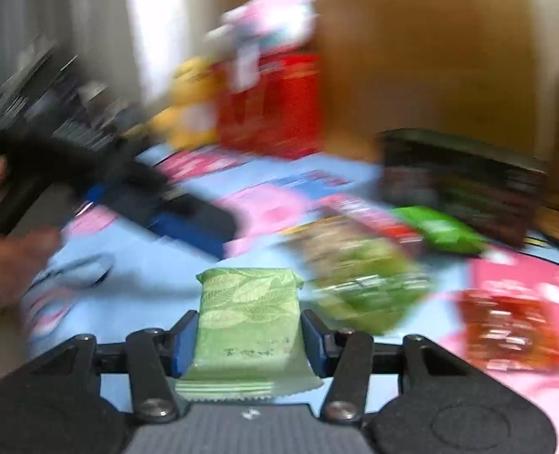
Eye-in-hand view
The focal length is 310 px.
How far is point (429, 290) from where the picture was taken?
21 cm
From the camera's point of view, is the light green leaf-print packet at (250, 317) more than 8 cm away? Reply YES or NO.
YES
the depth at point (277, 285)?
14 cm
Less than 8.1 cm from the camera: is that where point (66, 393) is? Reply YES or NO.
YES
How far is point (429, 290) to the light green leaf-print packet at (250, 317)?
15 cm
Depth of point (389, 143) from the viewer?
33 cm
